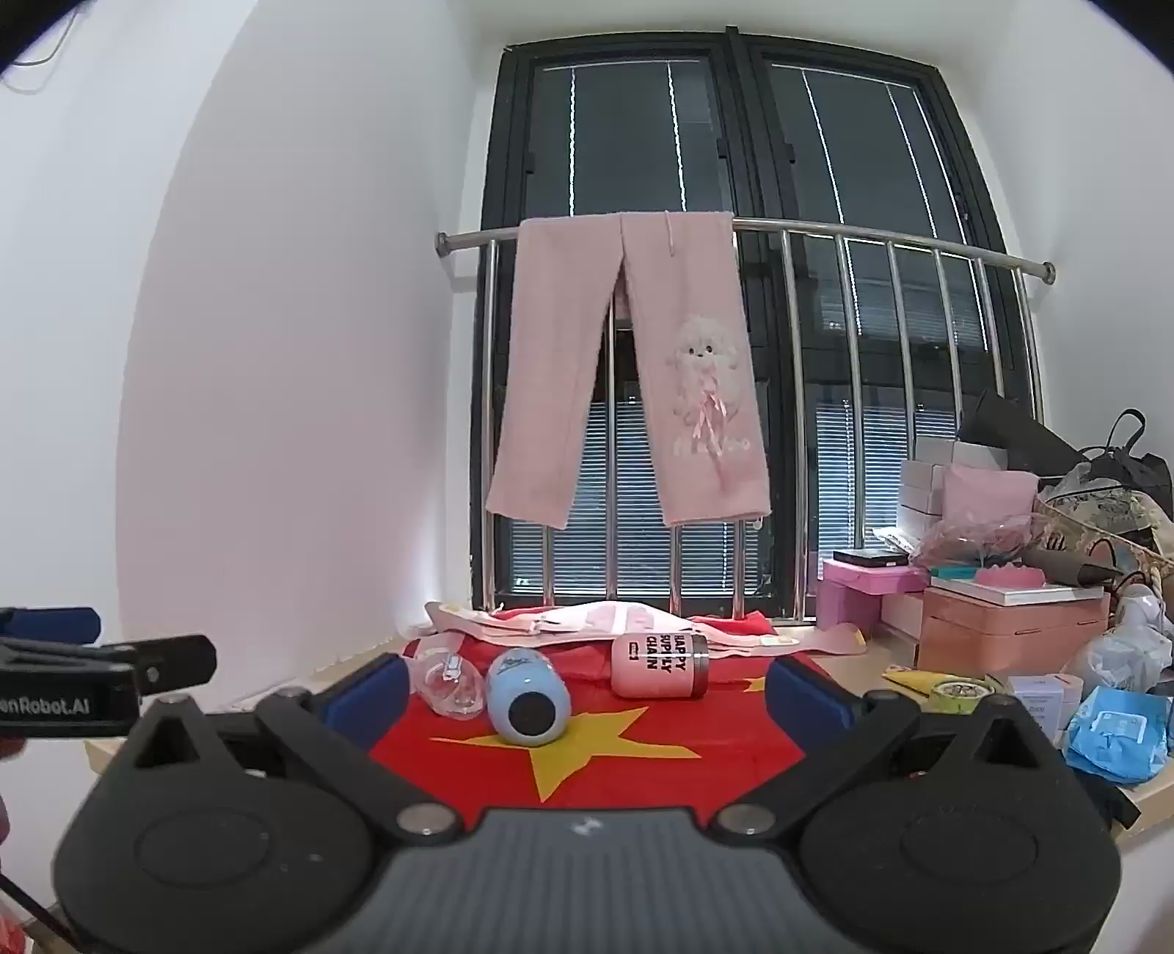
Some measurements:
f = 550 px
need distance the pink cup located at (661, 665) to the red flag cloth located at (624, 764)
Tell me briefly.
Best guess: 185 mm.
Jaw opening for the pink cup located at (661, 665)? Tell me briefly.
Just about 82 mm.
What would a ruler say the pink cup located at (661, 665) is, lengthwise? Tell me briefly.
About 117 mm, I think.
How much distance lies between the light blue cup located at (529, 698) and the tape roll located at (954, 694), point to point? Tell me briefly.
457 mm
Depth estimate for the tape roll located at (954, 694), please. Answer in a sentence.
It's 481 mm away.
